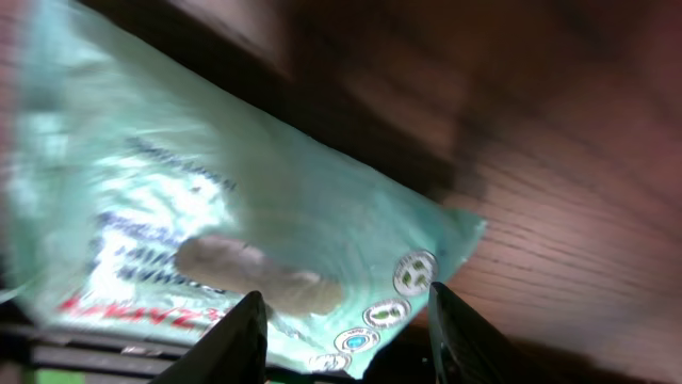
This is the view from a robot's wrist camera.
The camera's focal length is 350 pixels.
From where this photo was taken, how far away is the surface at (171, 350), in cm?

13.6 cm.

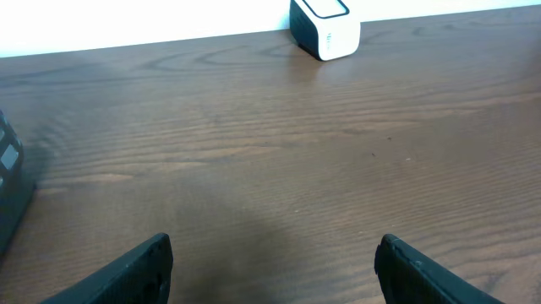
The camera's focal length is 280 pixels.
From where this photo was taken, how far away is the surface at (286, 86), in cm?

41.2 cm.

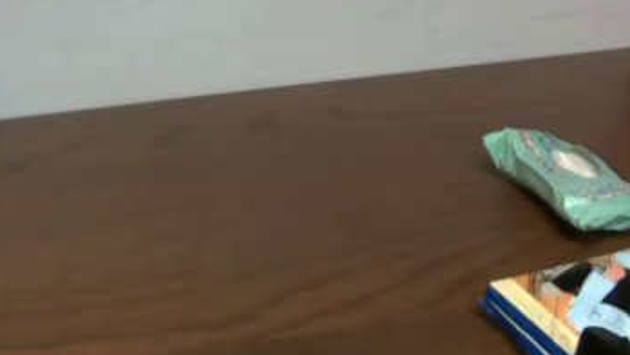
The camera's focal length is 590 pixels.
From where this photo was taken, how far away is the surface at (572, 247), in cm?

39.0 cm.

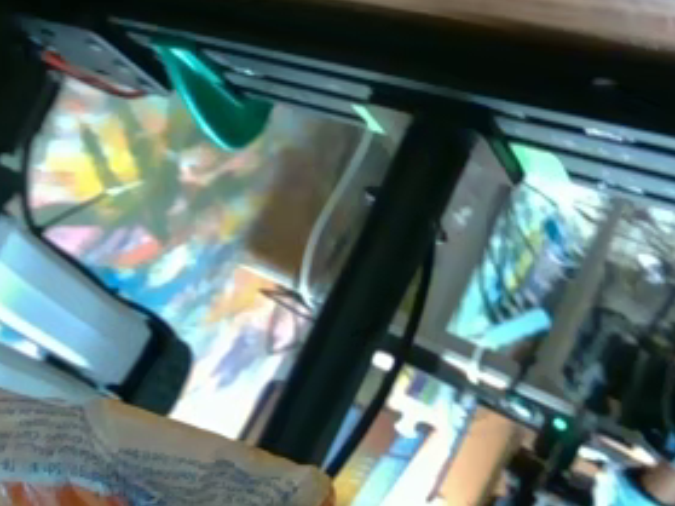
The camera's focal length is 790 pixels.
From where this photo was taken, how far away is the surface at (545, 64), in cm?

24.5 cm.

